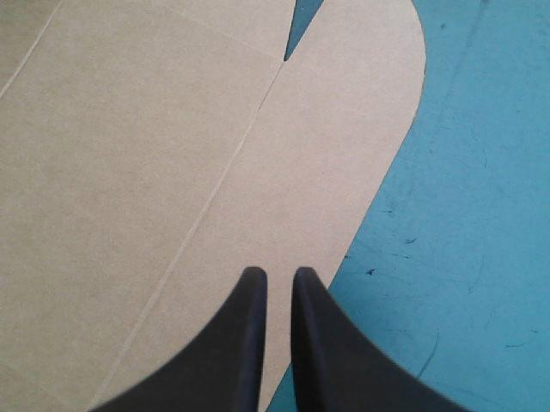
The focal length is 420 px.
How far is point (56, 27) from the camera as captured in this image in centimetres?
33.3

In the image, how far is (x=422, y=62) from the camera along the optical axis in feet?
0.99

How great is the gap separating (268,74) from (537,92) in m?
0.18

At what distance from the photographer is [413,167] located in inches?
11.37

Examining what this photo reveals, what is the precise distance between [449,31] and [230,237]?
0.699 ft

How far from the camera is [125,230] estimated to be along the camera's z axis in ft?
0.97

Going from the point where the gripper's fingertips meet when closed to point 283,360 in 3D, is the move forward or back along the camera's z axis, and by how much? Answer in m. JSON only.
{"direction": "forward", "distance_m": 0.148}

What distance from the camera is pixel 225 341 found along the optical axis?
0.08m

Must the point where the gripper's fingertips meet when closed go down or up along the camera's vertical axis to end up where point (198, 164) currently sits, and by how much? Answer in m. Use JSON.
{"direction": "up", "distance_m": 0.047}

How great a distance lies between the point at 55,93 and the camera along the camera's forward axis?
1.056 ft

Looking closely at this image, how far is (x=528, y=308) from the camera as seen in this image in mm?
265

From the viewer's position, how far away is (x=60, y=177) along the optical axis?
0.31 meters

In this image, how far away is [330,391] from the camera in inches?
2.52

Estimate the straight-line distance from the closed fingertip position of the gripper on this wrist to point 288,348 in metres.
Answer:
0.17

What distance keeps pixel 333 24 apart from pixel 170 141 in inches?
5.79

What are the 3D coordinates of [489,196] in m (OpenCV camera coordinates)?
(0.141, 0.007, 0.280)

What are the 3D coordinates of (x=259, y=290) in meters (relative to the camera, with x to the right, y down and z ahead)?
(-0.003, 0.025, 0.102)

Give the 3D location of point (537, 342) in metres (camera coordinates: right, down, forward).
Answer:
(0.160, 0.096, 0.261)

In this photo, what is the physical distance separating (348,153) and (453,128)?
0.239 feet

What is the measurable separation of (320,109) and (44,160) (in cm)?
20.4

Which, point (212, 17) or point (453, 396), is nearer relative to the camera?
point (453, 396)

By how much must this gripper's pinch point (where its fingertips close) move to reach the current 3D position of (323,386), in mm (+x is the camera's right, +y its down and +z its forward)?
(6, -1, -56)

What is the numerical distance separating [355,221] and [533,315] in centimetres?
12.1

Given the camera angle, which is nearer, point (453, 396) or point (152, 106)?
point (453, 396)
